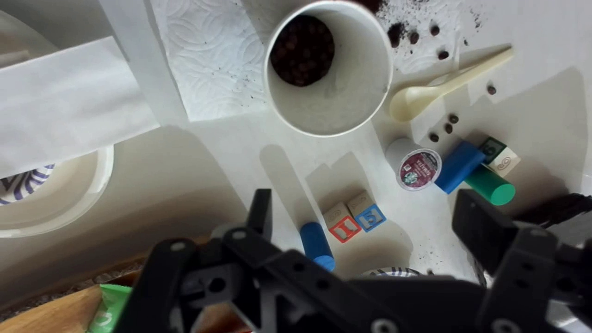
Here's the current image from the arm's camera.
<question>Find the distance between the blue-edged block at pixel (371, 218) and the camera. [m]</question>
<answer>0.389</answer>
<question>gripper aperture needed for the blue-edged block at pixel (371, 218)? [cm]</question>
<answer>3.0</answer>
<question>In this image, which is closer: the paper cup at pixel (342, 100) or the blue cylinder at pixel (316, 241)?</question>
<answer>paper cup</answer>
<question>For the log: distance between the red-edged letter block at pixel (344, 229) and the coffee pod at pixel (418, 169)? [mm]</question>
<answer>107</answer>
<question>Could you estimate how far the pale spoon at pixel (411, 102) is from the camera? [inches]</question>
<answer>14.2</answer>
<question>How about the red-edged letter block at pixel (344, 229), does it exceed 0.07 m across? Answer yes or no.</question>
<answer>No</answer>
